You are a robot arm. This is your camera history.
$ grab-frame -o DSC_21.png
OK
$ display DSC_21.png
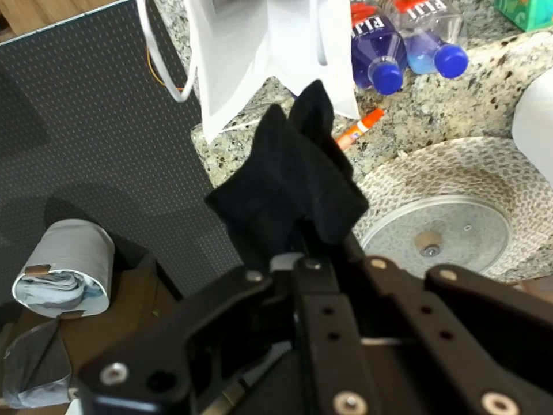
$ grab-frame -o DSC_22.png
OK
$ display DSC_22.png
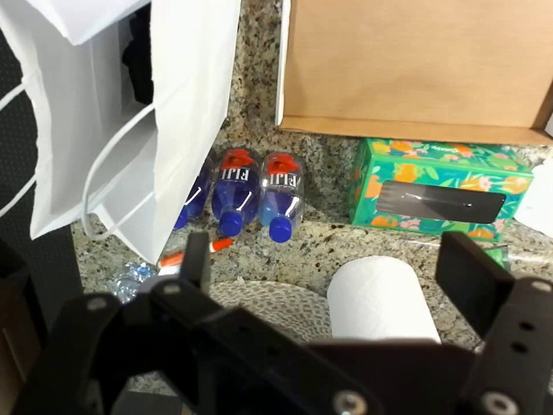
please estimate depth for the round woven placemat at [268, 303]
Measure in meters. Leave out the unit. 0.72
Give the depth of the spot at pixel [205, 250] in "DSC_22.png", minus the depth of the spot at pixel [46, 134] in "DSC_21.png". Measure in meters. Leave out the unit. -1.51
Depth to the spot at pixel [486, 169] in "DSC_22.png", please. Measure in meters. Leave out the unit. 0.60
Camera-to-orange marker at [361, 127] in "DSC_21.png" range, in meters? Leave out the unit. 0.57
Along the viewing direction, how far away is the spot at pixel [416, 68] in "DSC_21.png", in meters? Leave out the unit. 0.51
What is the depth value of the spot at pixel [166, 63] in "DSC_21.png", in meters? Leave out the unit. 1.51
